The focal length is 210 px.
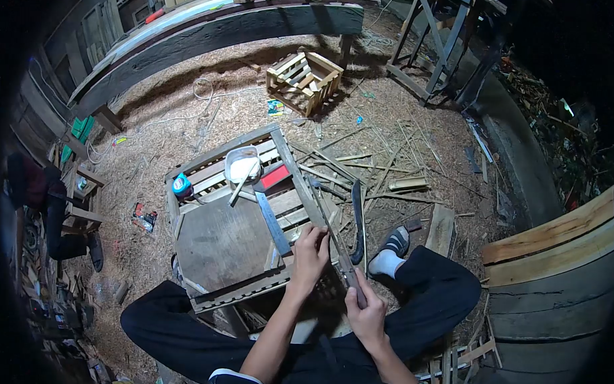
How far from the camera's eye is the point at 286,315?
0.335 meters

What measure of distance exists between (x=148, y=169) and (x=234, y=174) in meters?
0.870

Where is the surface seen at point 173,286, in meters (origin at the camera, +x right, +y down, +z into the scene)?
(-0.463, 0.319, 0.542)

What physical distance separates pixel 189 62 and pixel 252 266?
150.7 centimetres

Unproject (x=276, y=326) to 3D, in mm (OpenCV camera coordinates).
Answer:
(-60, 249, 322)

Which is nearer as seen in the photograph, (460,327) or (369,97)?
(460,327)

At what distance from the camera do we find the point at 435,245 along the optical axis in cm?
77.6

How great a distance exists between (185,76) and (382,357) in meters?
1.733

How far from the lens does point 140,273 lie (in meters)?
0.764

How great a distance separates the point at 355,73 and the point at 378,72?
21.3cm

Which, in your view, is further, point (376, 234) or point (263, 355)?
point (376, 234)

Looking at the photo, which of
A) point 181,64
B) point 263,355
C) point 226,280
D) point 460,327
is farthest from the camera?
point 181,64

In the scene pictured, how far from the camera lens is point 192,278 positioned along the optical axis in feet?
1.314

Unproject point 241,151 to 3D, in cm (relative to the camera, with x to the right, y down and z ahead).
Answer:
(-18.2, -11.2, 54.6)

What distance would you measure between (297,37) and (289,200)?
1.310 meters

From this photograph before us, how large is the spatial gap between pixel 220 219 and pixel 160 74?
1.542 m

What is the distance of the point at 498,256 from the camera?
2.208ft

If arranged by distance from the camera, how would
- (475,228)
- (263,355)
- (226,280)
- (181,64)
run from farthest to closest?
(181,64) → (475,228) → (226,280) → (263,355)

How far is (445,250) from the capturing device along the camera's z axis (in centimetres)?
76.9

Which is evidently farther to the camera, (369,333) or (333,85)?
(333,85)

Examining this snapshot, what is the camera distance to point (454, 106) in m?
1.195

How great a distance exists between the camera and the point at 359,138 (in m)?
1.017

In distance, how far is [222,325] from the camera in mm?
706
